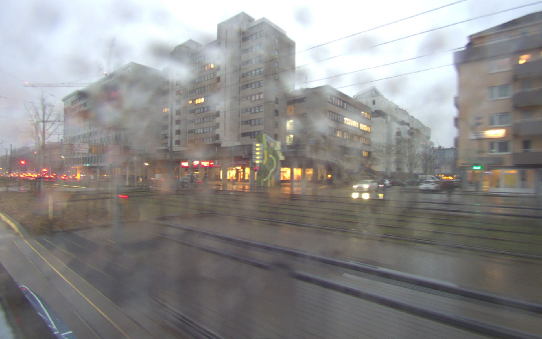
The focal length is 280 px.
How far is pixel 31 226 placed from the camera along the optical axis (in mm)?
7152

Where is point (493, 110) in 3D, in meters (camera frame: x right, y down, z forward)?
(23.27, -5.77, 28.92)

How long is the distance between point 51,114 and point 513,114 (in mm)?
38801

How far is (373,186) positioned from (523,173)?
14.0 meters

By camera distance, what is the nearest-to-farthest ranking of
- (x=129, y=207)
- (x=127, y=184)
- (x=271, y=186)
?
(x=129, y=207), (x=127, y=184), (x=271, y=186)

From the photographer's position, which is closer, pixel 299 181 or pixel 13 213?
pixel 13 213

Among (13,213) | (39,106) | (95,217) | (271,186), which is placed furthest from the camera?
(271,186)

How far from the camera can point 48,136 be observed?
53.3ft

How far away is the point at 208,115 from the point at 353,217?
68.4 metres

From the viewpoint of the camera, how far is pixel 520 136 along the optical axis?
2757cm

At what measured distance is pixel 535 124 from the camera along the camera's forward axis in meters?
25.8

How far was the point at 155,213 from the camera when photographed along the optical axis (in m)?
11.1

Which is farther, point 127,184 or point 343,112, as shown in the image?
point 343,112

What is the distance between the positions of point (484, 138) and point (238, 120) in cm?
4911

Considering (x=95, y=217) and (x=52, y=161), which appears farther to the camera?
(x=52, y=161)

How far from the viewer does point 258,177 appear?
45597 mm

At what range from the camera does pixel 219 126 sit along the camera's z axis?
6835cm

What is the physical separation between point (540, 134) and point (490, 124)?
387 cm

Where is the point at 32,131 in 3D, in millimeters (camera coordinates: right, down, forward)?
(-12924, -1980, 15508)

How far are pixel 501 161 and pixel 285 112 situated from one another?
45719 mm

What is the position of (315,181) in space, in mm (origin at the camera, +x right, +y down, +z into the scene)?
(9881, 2533, 57559)

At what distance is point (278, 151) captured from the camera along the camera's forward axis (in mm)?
43094

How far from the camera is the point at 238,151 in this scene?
48.4 meters
